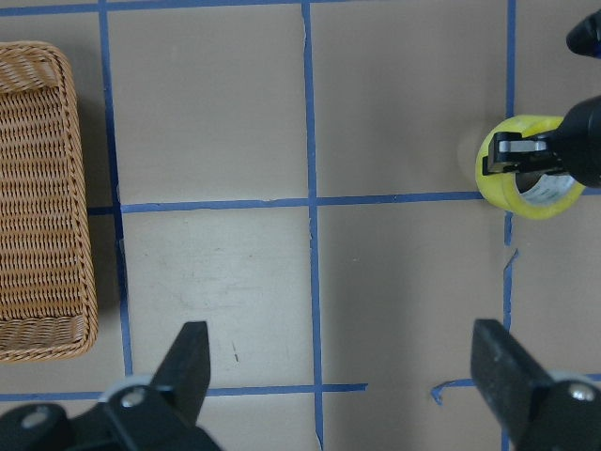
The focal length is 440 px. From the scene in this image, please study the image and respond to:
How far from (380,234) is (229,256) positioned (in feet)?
0.613

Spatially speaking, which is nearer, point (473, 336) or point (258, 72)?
point (473, 336)

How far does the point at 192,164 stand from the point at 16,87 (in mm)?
217

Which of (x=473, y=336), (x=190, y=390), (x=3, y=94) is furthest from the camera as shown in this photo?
(x=3, y=94)

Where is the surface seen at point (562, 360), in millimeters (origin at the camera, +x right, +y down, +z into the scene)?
(322, 172, 554)

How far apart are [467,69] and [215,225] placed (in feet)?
1.159

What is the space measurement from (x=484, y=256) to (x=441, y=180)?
107mm

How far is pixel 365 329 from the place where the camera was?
54.8cm

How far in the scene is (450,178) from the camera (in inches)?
20.92

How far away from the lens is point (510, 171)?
16.78 inches

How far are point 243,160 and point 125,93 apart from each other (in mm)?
160

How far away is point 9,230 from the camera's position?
522 millimetres

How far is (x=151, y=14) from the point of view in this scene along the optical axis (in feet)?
1.678

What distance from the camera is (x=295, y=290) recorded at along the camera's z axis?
543 mm

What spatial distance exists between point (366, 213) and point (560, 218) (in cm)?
23.7

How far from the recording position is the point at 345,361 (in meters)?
0.551

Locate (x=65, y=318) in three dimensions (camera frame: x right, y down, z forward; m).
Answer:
(-0.293, 0.114, 0.529)

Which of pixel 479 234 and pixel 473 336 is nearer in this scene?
pixel 473 336

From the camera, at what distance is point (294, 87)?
520mm

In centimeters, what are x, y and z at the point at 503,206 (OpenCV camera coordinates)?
(21.3, -1.9, 47.8)

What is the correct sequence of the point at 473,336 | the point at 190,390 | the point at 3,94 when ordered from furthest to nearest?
the point at 3,94 → the point at 473,336 → the point at 190,390

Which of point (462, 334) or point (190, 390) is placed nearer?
point (190, 390)

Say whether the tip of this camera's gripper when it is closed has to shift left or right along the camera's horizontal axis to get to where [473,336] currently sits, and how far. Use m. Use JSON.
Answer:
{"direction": "right", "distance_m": 0.043}

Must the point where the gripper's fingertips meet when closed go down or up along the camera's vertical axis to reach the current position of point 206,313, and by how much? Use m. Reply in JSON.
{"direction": "down", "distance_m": 0.072}

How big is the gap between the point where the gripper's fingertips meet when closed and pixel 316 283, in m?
0.384

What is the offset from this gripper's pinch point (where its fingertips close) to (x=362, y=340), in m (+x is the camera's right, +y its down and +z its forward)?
(0.057, 0.107, 0.390)

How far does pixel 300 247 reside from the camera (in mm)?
538
